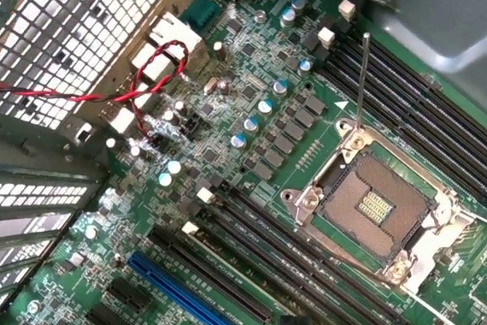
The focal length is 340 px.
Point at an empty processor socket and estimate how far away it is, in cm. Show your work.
Location: (372, 206)
Opposite edges: (338, 179), (412, 236)
Span in pixels = √((412 − 338)² + (236 − 179)²) = 93 px
Real span ≈ 5.9 cm
Depth = focal length × real span / span in pixels = 340 × 5.9 / 93 = 21.6 cm
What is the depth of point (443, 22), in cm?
18.0
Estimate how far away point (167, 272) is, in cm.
21.1
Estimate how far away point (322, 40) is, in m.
0.193
